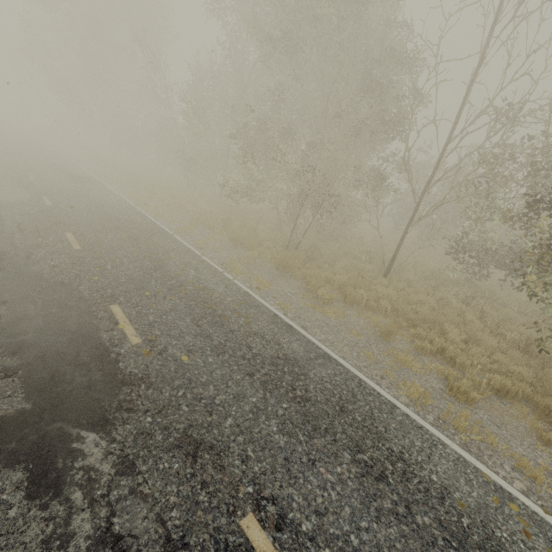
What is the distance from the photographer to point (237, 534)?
119 inches

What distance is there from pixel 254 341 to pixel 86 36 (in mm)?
30613

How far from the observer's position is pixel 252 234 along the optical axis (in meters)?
13.3

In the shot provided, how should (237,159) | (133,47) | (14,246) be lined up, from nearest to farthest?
1. (14,246)
2. (237,159)
3. (133,47)

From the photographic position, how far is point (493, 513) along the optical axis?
12.8 feet

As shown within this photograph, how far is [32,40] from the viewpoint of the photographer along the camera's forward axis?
26828 millimetres

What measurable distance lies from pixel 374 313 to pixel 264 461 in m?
6.80

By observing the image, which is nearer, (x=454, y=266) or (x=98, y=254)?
(x=98, y=254)

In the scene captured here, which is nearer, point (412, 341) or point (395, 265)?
point (412, 341)

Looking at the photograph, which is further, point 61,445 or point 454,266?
point 454,266

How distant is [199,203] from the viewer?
60.9 feet

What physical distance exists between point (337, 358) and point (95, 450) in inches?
187

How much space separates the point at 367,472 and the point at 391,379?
273 cm

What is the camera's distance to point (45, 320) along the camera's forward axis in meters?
5.37

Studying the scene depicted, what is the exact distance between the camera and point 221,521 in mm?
3090

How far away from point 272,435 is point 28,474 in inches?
116

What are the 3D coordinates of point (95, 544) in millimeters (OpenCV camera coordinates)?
(-1782, 2650, 2723)

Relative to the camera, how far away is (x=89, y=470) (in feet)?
10.7

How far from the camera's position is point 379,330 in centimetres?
830

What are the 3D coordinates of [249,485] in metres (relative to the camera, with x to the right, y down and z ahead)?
(-0.33, 2.64, 3.48)

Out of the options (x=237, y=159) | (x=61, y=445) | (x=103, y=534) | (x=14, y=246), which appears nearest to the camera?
(x=103, y=534)

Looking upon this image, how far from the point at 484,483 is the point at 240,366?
434 cm
